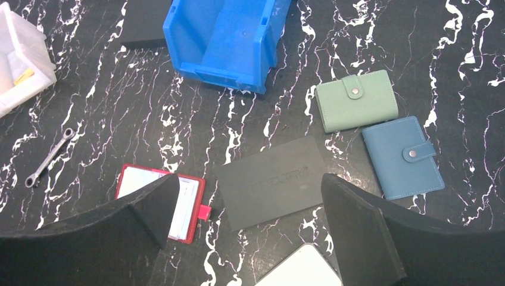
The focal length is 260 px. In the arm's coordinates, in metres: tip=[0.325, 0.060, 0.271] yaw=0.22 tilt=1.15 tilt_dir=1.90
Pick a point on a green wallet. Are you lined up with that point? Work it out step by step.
Green wallet: pixel (357, 100)
Where the gripper would land if lowered straight down: (285, 199)
Gap right in the picture ~ 0.110 m
Gap up in the picture ~ 0.141 m
Picture right, in the arm's axes = (cos(yaw), sin(yaw)) = (cos(0.22), sin(0.22)) = (0.976, 0.218)
Picture up, in the arm's axes = (-sin(yaw), cos(yaw)) = (-0.218, 0.976)
Move = gap right * picture right + gap up * picture up = 0.110 * (0.976, 0.218) + 0.141 * (-0.218, 0.976) = (0.077, 0.162) m
Target = tip + move = (0.325, 0.060) + (0.077, 0.162) = (0.402, 0.222) m
Distance to move = sqrt(0.077**2 + 0.162**2) = 0.179 m
Lined up (within 0.02 m)? 0.179 >= 0.02, so no
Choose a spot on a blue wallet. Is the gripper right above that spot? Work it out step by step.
Blue wallet: pixel (402, 153)
Where the gripper would land if lowered straight down: (285, 199)
Gap right in the picture ~ 0.162 m
Gap up in the picture ~ 0.059 m
Picture right, in the arm's axes = (cos(yaw), sin(yaw)) = (cos(0.22), sin(0.22)) = (0.976, 0.218)
Picture up, in the arm's axes = (-sin(yaw), cos(yaw)) = (-0.218, 0.976)
Move = gap right * picture right + gap up * picture up = 0.162 * (0.976, 0.218) + 0.059 * (-0.218, 0.976) = (0.145, 0.093) m
Target = tip + move = (0.325, 0.060) + (0.145, 0.093) = (0.470, 0.153) m
Distance to move = sqrt(0.145**2 + 0.093**2) = 0.172 m
Lined up (within 0.02 m)? 0.172 >= 0.02, so no
